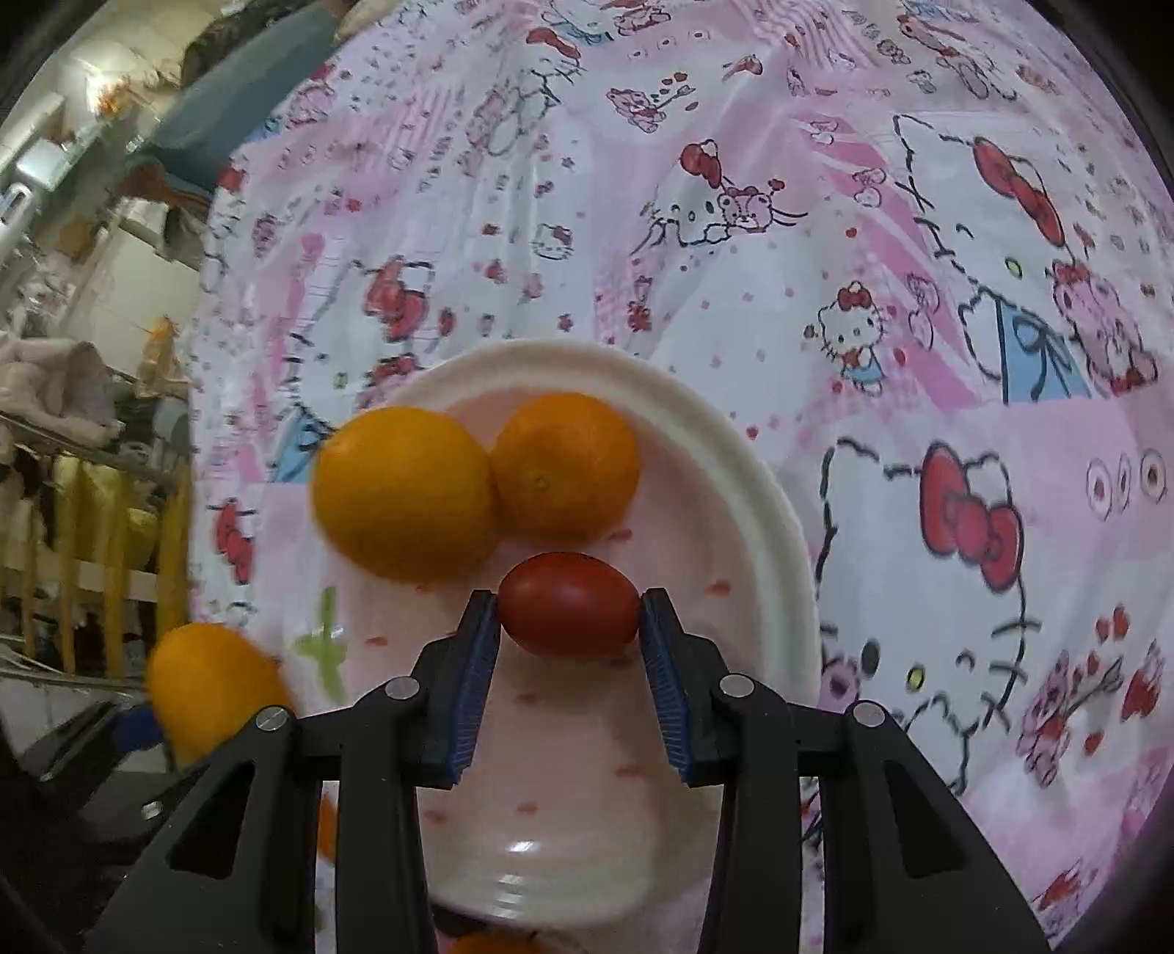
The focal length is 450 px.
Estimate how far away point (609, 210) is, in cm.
16.3
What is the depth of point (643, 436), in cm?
12.8
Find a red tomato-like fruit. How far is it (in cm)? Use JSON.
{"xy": [560, 604], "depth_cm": 11.1}
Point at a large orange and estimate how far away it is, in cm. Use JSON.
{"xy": [401, 488], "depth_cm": 12.2}
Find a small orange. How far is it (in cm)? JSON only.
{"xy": [564, 461], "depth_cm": 12.1}
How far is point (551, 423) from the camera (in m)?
0.124
